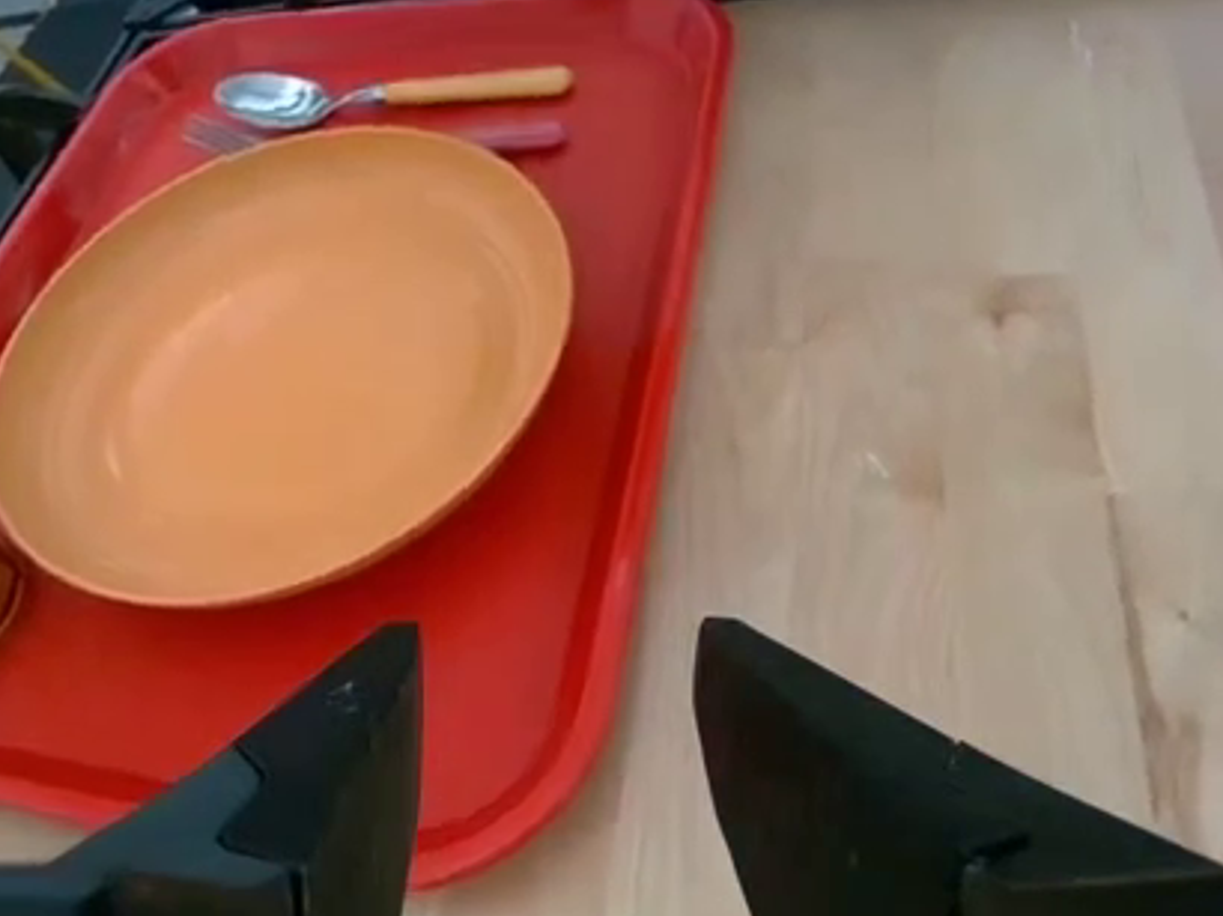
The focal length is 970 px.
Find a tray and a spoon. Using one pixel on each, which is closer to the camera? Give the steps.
Tray: at (111, 690), depth ≈ 35.7 cm
Spoon: at (275, 99), depth ≈ 52.8 cm
Depths: 35.7 < 52.8
Closer to the camera: tray
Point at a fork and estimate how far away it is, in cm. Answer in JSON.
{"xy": [529, 138], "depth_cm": 47.1}
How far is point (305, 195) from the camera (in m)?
0.458
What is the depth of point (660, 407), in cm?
33.9
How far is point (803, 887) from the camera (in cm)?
8.0
